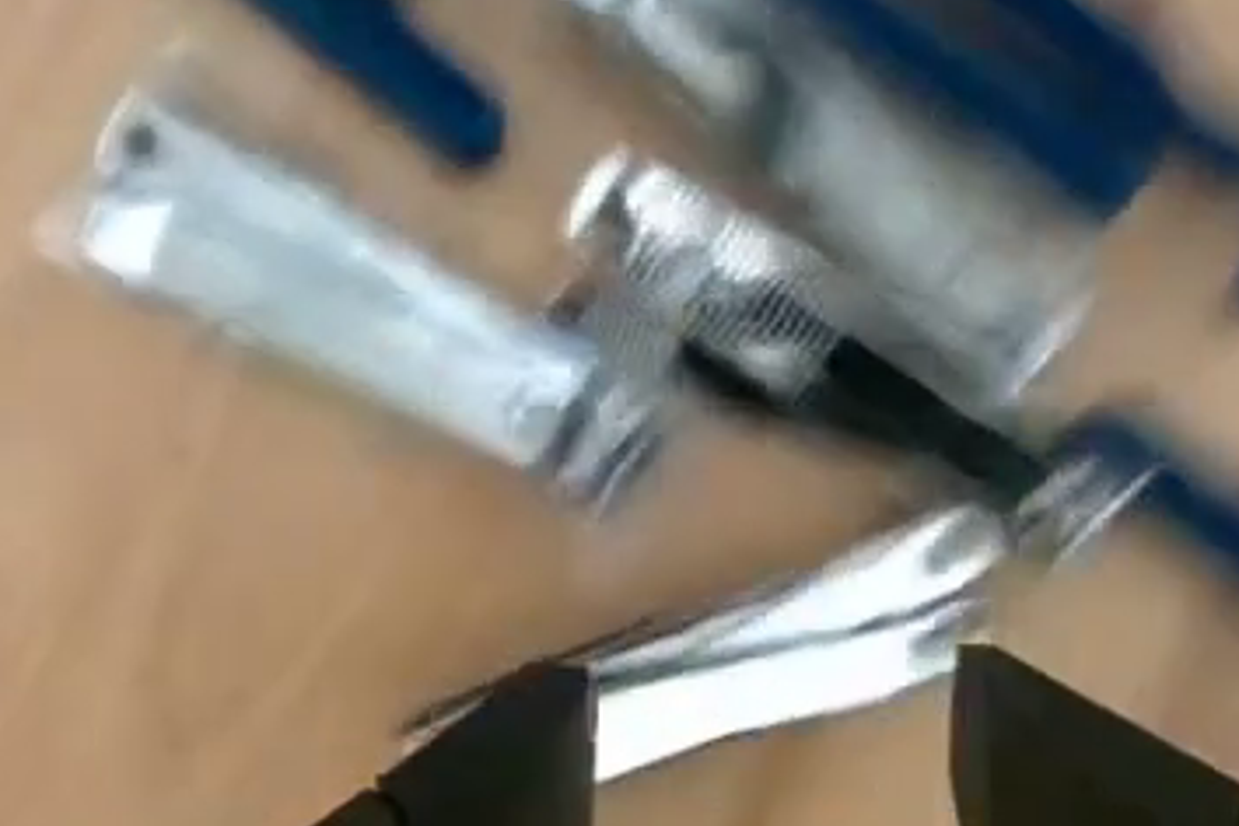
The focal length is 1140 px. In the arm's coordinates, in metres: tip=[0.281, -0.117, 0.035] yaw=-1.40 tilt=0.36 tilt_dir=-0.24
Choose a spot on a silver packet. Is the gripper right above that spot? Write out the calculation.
Silver packet: at (799, 635)
Going straight down, the gripper lands at: (699, 627)
Offset right in the image ~ 0.013 m
Offset up in the image ~ -0.001 m
Image right, in the arm's axes = (cos(yaw), sin(yaw)) = (cos(-1.40), sin(-1.40)) = (0.170, -0.985)
Image up, in the arm's axes = (-sin(yaw), cos(yaw)) = (0.985, 0.170)
Move = offset right * image right + offset up * image up = 0.013 * (0.170, -0.985) + (-0.001) * (0.985, 0.170) = (0.001, -0.013) m
Target = tip + move = (0.281, -0.117) + (0.001, -0.013) = (0.282, -0.130) m
Length of the move = sqrt(0.001**2 + (-0.013)**2) = 0.013 m
Lined up (within 0.02 m)? 0.013 < 0.02, so yes
